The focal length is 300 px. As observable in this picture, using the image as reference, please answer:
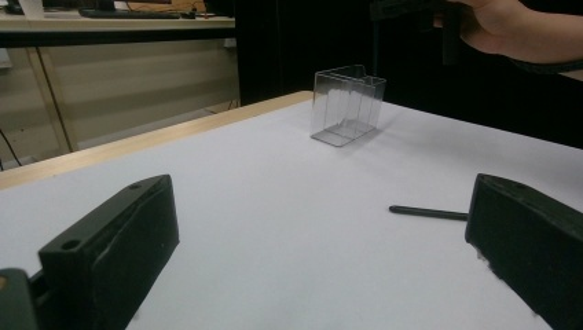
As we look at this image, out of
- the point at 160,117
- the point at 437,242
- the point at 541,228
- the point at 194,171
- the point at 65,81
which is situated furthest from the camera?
the point at 160,117

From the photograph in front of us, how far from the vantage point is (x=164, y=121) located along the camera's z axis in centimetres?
165.5

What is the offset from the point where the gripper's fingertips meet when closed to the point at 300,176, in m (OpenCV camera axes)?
(0.001, 0.006, 0.255)

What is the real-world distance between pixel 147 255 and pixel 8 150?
150.5cm

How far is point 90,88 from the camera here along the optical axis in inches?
51.26

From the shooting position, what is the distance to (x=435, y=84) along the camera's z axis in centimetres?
95.4

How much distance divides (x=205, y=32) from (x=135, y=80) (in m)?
0.482

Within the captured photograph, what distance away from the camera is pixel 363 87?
43.6 cm

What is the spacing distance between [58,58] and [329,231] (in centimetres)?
140.0

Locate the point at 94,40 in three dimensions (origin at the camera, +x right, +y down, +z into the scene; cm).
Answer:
(-61.1, -38.6, 91.3)

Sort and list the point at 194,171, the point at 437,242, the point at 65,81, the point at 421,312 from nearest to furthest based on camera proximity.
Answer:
the point at 421,312 < the point at 437,242 < the point at 194,171 < the point at 65,81

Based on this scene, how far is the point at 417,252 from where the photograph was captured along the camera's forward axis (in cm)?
26.5

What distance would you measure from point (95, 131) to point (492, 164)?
5.063 feet

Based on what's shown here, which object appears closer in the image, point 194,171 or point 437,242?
point 437,242

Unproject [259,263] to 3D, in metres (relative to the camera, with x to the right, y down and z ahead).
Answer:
(-0.027, 0.080, 0.243)

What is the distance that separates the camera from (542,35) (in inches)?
14.86

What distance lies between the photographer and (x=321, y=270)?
0.240m

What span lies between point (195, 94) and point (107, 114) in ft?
1.660

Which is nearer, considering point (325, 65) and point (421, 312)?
point (421, 312)

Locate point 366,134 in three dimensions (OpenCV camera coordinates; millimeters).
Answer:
(125, -53, 501)

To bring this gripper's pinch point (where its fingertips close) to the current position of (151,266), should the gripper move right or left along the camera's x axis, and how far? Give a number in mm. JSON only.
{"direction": "left", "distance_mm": 45}

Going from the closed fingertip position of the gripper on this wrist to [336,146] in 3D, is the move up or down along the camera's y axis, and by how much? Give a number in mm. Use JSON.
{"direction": "up", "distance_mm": 36}

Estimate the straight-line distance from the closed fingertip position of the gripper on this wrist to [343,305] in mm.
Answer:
139

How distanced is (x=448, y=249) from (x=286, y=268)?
0.151m

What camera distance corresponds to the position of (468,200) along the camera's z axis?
34.4 cm

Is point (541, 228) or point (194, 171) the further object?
point (194, 171)

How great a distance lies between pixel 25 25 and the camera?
1.040 metres
